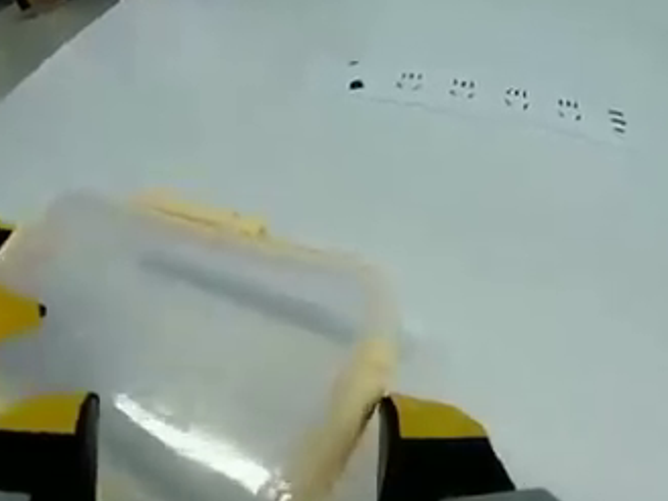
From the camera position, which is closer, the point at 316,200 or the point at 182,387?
the point at 182,387

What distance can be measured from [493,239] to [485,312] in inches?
1.75

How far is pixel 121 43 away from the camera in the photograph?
0.46 meters

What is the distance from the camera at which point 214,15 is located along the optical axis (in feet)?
1.50

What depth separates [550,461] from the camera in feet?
0.52

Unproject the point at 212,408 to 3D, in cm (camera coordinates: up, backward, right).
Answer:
(-6.7, -16.5, -4.7)

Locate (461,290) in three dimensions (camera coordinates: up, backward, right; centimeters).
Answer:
(-2.1, -21.3, 6.5)

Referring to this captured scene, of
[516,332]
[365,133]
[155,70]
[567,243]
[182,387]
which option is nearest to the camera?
[182,387]

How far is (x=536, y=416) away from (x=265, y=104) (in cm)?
28.6

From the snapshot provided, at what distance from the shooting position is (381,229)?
0.789 feet

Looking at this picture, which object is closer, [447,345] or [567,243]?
[447,345]

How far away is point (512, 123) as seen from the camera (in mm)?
277

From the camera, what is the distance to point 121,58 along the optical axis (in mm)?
430

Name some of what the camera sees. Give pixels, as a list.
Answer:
- container [190,343]

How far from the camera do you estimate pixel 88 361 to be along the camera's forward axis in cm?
17.8

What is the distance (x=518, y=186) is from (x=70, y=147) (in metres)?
0.37

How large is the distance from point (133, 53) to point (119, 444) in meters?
0.45

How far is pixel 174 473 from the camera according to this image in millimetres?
153
